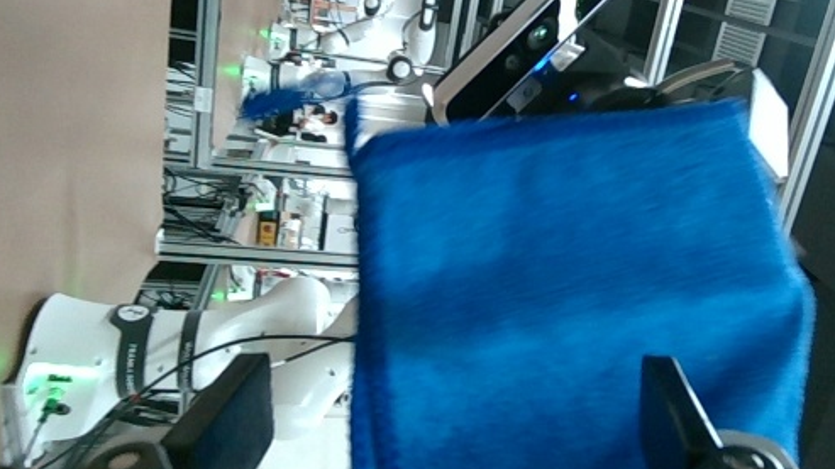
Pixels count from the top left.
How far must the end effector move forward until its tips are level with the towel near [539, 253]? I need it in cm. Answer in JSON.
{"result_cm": 1.7}
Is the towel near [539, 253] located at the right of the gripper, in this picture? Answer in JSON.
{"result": true}
